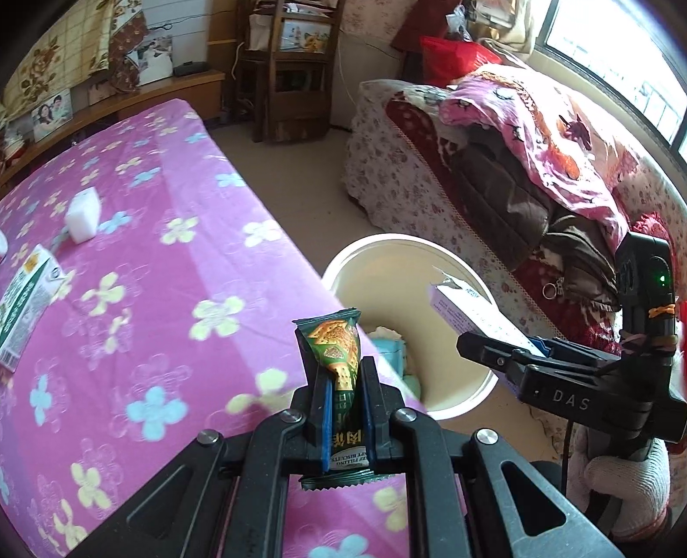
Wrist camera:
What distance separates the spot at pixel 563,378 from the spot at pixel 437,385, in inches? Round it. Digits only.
15
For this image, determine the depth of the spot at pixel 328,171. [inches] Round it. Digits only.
45
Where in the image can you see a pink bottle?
not in view
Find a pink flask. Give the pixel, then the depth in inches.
not in view
